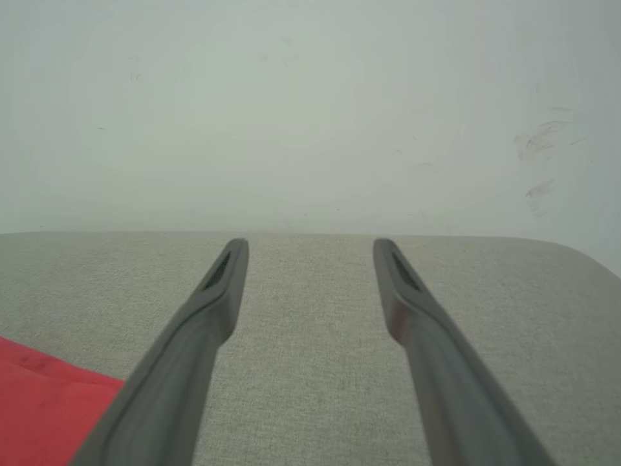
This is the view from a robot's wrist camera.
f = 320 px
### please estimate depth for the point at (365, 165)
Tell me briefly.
Roughly 59.5 centimeters from the viewpoint.

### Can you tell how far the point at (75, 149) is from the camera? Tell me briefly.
About 66.4 centimeters.

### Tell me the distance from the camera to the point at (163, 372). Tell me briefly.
Approximately 6.2 centimeters.

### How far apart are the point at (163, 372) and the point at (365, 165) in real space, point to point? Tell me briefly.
Best guess: 57.1 centimeters.

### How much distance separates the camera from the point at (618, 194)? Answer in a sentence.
The depth is 55.2 centimeters.

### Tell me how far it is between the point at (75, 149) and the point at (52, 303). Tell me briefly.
Somewhere around 46.1 centimeters.

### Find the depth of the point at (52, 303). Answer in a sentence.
It's 35.0 centimeters away.

